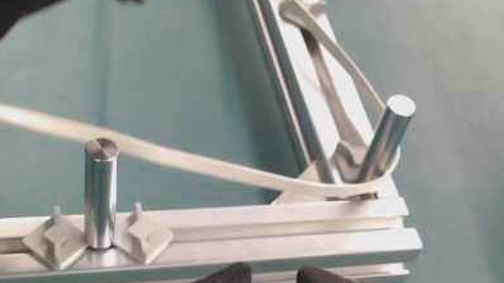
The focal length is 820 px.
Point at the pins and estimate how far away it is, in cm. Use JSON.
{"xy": [99, 191], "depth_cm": 30.4}
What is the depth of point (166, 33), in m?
0.474
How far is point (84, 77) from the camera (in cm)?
43.8
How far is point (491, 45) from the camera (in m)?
0.524
